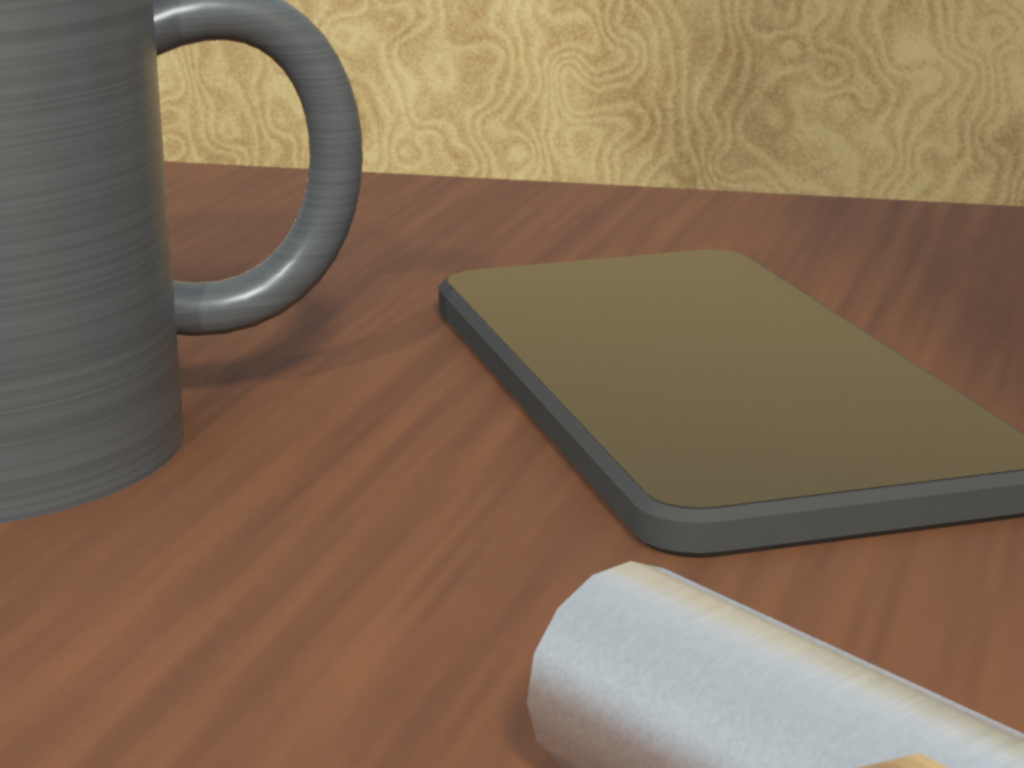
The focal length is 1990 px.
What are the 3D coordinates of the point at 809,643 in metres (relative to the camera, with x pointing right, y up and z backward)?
(0.033, -0.029, -0.219)

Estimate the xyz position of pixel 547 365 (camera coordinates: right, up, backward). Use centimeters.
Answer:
(0.7, 0.3, -37.3)

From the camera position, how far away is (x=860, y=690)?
208 millimetres

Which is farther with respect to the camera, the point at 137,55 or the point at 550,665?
the point at 137,55

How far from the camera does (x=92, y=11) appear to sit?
31.5 centimetres

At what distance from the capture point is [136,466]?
1.118 feet

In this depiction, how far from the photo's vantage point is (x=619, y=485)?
12.53 inches

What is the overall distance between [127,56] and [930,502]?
0.15 metres

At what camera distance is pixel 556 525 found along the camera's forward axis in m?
0.32

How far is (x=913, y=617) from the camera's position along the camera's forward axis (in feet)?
0.94

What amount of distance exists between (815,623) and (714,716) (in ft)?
0.24

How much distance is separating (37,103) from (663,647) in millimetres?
146

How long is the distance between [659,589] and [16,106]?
138mm

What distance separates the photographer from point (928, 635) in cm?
28.0

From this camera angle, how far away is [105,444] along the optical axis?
0.33 meters

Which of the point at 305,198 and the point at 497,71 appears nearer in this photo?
the point at 305,198

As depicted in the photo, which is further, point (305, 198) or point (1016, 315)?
point (1016, 315)

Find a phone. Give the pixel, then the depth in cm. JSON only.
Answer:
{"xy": [732, 404], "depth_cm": 35.0}
